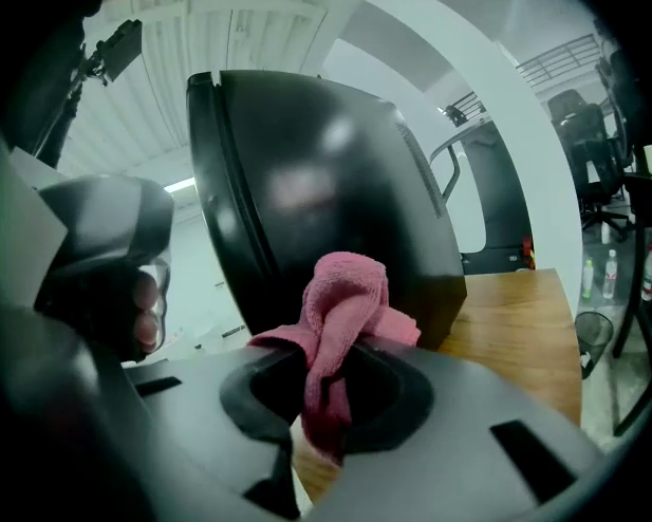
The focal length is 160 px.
| distant one of the cloth at (347, 301), the surface at (189, 323) | The surface at (189, 323) |
| extra depth of the surface at (190, 225) over the surface at (353, 296) | 2.57 meters |
| depth at the surface at (215, 349) | 2.27 meters |
| the surface at (207, 264) depth estimate | 2.80 meters |
| the surface at (227, 323) vs the surface at (208, 345) nearer camera | The surface at (208, 345) |
| the surface at (190, 225) to the cloth at (347, 301) dist | 3.87 meters |
